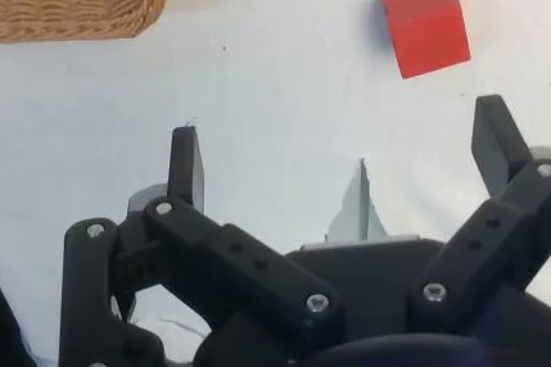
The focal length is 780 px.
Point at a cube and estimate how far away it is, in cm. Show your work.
Position in the image: (427, 23)
Opposite edges: (388, 35), (463, 12)
Apparent span = √((463 − 388)² + (35 − 12)²) = 78 px
Real span ≈ 5.1 cm
Depth = focal length × real span ÷ apparent span = 780 × 5.1 ÷ 78 = 51.0 cm
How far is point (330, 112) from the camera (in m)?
0.658
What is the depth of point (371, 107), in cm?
65.4
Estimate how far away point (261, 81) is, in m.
0.636
